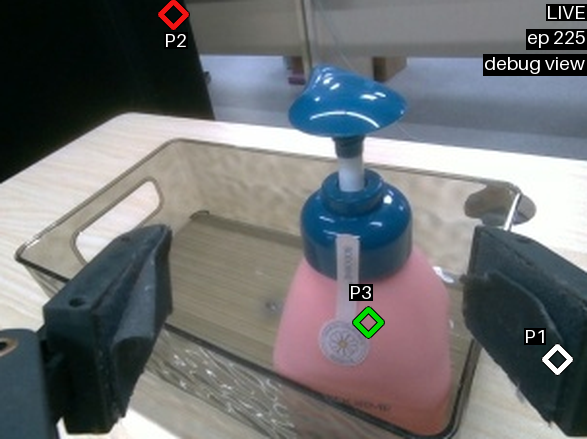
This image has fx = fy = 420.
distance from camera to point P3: 5.6 inches.
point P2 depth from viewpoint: 45.5 inches.
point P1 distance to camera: 2.8 inches.
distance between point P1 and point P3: 2.9 inches.
